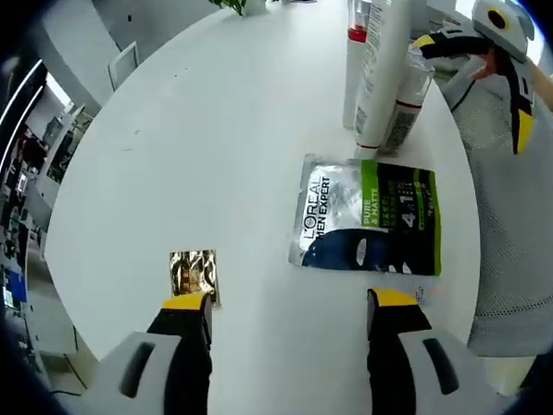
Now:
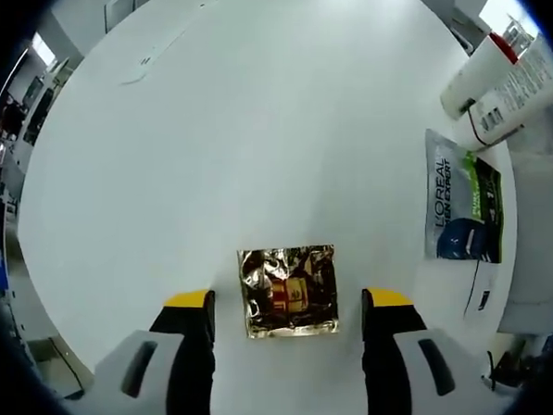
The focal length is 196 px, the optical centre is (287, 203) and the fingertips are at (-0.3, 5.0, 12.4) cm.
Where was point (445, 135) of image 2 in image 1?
[336, 153]
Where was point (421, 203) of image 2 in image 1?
[288, 220]
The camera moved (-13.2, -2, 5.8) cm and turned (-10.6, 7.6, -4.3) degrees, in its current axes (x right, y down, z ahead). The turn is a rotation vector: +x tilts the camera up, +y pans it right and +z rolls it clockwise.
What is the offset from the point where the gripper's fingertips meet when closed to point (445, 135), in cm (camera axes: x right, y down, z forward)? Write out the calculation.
Match in image 1: (336, 153)
Lens distortion: too large to triangulate
Depth by eye: about 14.5 cm
Right of the camera: about 16.4 cm
Down from the camera: about -7.0 cm
From the fingertips = (right, down, depth) - fingertips = (16.4, -7.0, 14.5) - (-0.3, 5.0, 12.4) = (16.7, -12.0, 2.1) cm
Between the fingers? no
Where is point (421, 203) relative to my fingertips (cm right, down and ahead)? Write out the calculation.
Match in image 1: (288, 220)
Lens distortion: too large to triangulate
Depth by eye: about 13.1 cm
Right of the camera: about 10.7 cm
Down from the camera: about 0.0 cm
From the fingertips = (right, down, depth) - fingertips = (10.7, 0.0, 13.1) - (-0.3, 5.0, 12.4) = (11.0, -5.0, 0.7) cm
Between the fingers? no
